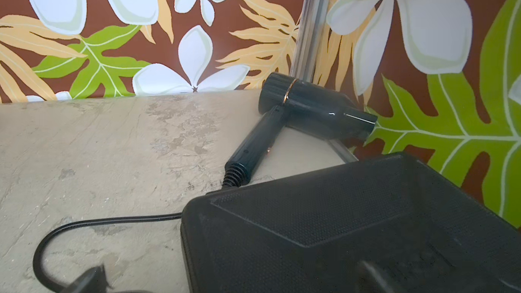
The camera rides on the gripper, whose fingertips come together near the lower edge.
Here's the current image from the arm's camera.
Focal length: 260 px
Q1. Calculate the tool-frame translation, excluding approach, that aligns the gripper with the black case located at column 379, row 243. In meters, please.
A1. right by 0.098, then down by 0.046

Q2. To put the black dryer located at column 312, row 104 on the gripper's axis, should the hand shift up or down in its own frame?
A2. down

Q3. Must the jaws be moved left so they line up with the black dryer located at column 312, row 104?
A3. No.

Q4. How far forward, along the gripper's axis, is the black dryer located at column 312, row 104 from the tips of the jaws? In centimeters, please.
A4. 26.8

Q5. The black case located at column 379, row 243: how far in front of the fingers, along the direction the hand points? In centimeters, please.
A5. 5.9

